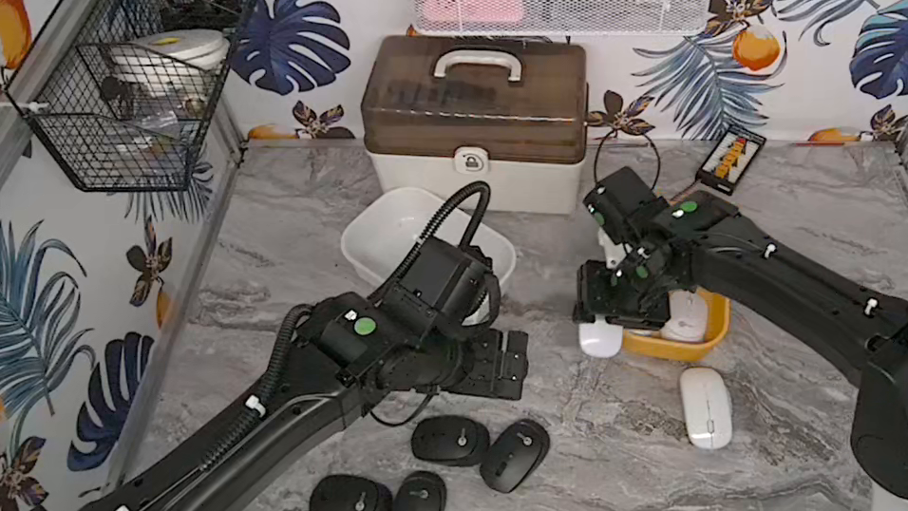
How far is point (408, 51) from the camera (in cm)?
107.1
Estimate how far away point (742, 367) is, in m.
0.970
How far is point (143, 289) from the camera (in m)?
1.011
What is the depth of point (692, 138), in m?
1.265
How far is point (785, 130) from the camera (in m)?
1.249
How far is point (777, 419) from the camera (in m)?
0.926
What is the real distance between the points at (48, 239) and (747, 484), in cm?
86.8
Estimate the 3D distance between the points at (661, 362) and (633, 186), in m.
0.344
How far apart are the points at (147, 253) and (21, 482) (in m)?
0.352
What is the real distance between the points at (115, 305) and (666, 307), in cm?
73.1
